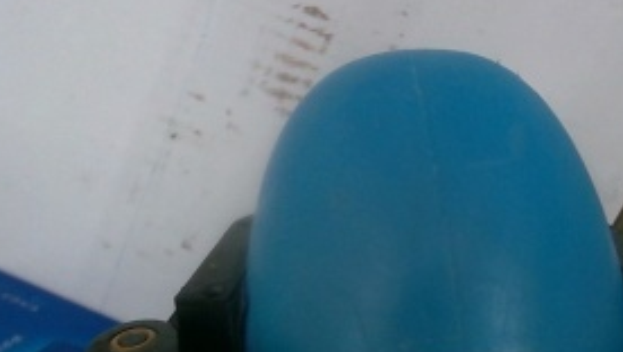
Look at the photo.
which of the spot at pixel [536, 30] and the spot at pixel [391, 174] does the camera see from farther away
spot at pixel [536, 30]
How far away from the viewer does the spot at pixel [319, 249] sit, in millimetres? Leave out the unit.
74
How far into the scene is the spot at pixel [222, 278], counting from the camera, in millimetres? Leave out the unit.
83
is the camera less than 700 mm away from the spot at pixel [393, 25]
Yes
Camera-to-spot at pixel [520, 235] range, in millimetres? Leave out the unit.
69
